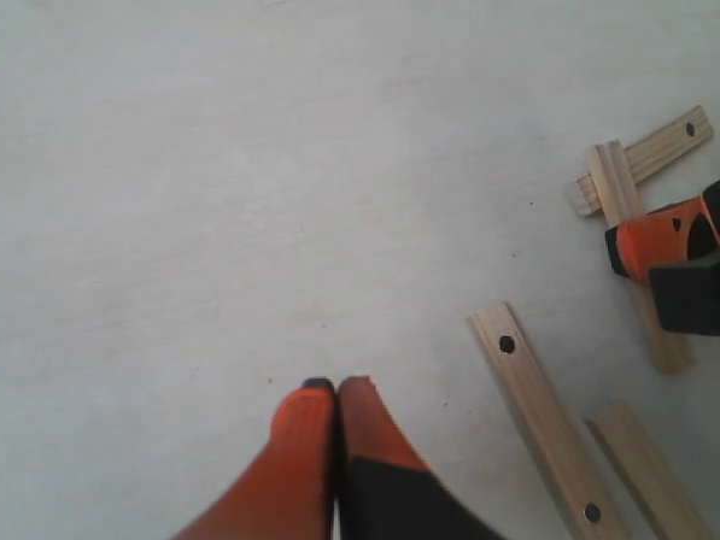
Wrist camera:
Is it a move to the right to line the TCP up with the held stick at x=614, y=181? Write 1 for yes and 0 for no. -> 1
What do the fingertips have to move, sideways, up/down and forward/back, to reach the plain stick at x=660, y=488? -> 0.141 metres to the right, 0.111 metres down, 0.108 metres forward
Is the holed stick at x=548, y=429 less than 0.08 metres from where the fingers end? Write 1 for yes and 0 for no. -> 0
What is the remaining forward travel for the fingers to reach the held stick at x=614, y=181? -> 0.200 metres
What up/down adjustment of the end effector, in its own frame, centers it on the held stick at x=614, y=181? -> 0.003 metres up
